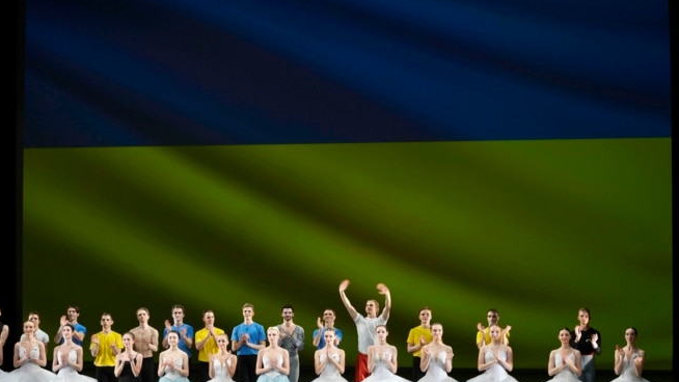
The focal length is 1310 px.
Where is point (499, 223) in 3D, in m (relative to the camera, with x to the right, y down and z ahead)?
(2.56, 0.52, 21.14)

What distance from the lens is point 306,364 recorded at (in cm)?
2196

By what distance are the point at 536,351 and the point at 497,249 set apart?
1725 mm

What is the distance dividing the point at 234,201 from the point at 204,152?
0.98m

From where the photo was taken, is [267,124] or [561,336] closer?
[561,336]

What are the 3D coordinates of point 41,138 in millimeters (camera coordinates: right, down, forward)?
(-5027, -883, 21848)

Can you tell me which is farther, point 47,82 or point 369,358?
point 47,82

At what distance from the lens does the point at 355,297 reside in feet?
69.8

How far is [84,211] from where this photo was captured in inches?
856

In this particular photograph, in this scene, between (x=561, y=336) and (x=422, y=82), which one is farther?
(x=422, y=82)

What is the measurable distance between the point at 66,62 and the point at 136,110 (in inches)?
56.8

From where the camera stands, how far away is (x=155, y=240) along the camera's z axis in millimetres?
21597

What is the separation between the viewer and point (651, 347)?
20851mm

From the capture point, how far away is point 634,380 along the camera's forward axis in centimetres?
1371

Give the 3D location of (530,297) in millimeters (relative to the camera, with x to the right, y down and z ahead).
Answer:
(3025, 1692, 21056)

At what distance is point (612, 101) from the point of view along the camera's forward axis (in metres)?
21.1

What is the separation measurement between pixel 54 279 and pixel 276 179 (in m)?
4.10

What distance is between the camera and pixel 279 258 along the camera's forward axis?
21430 mm

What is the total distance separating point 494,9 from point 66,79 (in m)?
7.19

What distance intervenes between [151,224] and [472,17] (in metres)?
6.29

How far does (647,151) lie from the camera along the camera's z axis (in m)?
21.0
